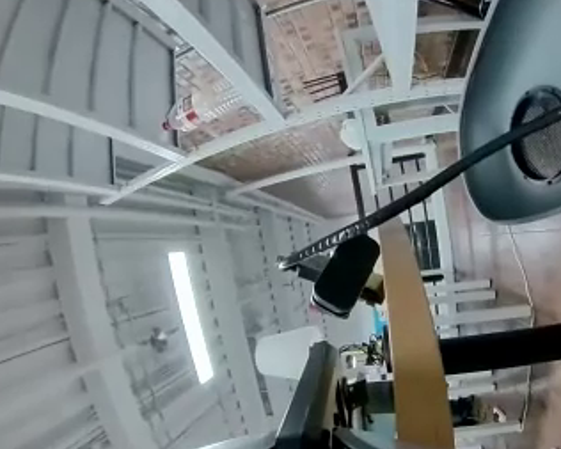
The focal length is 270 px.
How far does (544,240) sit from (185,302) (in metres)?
2.540

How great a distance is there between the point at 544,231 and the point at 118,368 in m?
2.829

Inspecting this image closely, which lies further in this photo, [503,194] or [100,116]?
[100,116]

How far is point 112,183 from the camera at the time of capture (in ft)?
4.191

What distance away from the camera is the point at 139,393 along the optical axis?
206.4 centimetres

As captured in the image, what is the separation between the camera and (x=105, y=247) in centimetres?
229.9

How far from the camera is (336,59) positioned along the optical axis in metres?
1.659

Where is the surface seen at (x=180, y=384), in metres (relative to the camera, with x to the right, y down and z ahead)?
(-1.165, 1.674, 2.535)

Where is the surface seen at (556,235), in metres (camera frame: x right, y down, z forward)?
(1.215, -0.046, 0.861)

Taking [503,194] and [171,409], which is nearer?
[503,194]

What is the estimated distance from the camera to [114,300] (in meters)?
2.210

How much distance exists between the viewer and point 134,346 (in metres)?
1.856

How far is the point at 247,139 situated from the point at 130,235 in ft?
6.854

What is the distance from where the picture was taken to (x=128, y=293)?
2.380 metres

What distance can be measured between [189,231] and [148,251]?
75.3cm

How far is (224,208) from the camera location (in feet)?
11.777

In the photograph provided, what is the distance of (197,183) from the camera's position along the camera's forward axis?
11.435 feet

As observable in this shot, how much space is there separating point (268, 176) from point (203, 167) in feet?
3.166

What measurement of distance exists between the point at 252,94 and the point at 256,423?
4.129 meters

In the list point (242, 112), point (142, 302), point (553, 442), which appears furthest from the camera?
point (142, 302)

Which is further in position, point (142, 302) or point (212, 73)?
point (142, 302)

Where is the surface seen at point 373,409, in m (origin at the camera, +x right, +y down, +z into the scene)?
(0.209, 0.411, 0.484)

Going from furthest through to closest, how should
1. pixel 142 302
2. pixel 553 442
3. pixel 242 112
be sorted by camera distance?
1. pixel 142 302
2. pixel 242 112
3. pixel 553 442
